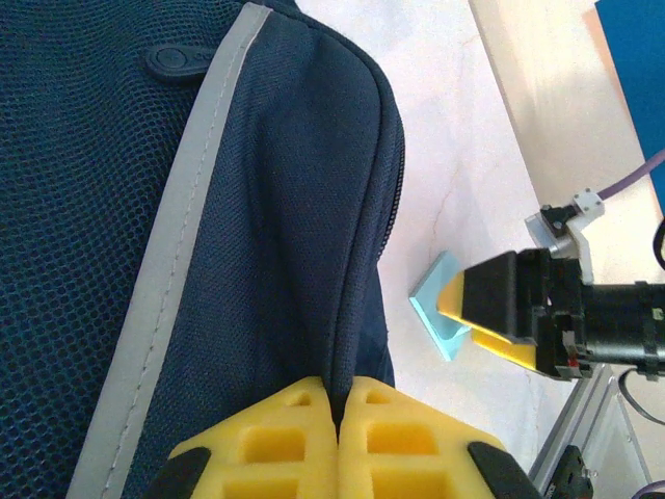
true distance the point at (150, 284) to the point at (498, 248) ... 0.46 metres
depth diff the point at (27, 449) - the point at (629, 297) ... -0.19 metres
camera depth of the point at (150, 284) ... 0.08 metres
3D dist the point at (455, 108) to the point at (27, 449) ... 0.50 metres
